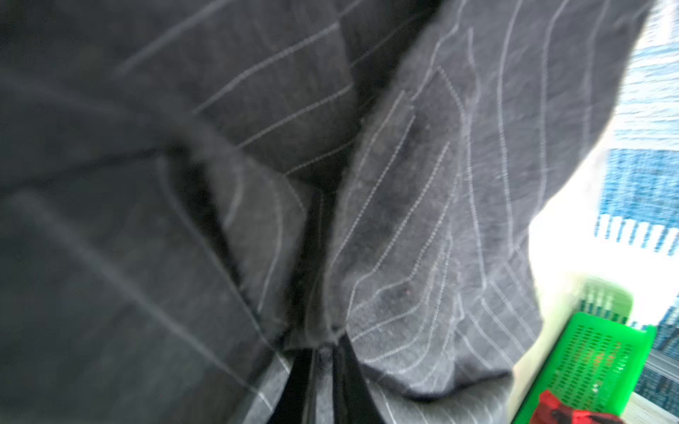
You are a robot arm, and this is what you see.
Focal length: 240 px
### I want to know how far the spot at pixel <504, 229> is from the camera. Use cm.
about 12.8 centimetres

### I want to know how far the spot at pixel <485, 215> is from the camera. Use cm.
about 11.9 centimetres

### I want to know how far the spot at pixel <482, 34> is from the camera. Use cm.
about 8.3 centimetres

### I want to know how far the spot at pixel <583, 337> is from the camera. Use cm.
about 46.6 centimetres

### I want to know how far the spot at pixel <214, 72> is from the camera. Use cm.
about 5.9 centimetres

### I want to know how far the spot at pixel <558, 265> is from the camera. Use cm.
about 31.4 centimetres

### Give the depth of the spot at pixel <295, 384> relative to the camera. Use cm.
about 6.4 centimetres

